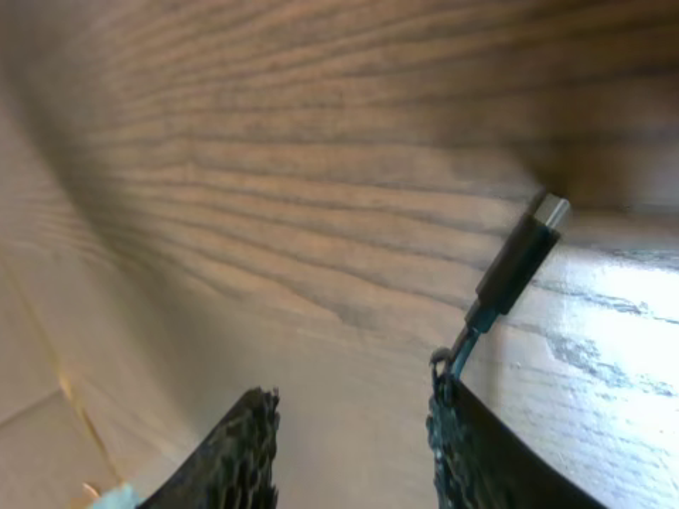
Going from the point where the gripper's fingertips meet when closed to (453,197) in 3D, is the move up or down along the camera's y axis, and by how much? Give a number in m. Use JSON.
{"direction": "up", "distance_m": 0.049}

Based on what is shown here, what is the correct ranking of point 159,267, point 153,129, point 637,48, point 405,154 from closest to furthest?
point 637,48
point 405,154
point 153,129
point 159,267

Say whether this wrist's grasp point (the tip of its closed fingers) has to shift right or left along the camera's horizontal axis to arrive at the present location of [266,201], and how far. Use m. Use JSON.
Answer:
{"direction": "left", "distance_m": 0.027}

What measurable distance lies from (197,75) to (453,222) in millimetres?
113

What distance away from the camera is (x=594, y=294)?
4.18 inches

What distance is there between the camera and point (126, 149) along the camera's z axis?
0.24 meters

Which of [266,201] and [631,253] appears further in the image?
[266,201]

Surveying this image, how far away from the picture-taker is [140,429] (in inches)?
19.57

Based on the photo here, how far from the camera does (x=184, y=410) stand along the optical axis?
36.2 cm

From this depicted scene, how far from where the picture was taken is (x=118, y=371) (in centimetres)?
45.4

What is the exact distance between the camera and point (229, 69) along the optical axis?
0.515 ft

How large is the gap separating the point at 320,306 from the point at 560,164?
0.347 feet

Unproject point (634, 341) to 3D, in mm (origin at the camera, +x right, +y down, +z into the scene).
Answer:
(68, 20, 105)

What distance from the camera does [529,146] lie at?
0.10 metres

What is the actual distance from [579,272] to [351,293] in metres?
0.08

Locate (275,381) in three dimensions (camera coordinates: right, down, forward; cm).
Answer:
(-3.3, 6.5, 23.5)

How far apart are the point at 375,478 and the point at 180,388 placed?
19.4cm

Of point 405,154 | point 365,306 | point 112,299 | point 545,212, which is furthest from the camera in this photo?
point 112,299

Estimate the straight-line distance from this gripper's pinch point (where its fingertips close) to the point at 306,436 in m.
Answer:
0.15

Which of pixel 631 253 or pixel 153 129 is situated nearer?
pixel 631 253

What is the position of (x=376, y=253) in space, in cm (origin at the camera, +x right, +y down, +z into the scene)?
(1.2, 0.0, 14.7)

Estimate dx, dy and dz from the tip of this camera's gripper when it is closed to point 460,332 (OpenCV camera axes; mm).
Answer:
(37, -11, 43)

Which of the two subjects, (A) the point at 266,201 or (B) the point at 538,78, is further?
(A) the point at 266,201

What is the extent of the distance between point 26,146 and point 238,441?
37.7 cm

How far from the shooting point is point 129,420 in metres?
0.52

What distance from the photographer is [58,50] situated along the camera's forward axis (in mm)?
241

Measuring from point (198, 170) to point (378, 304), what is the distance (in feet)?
0.33
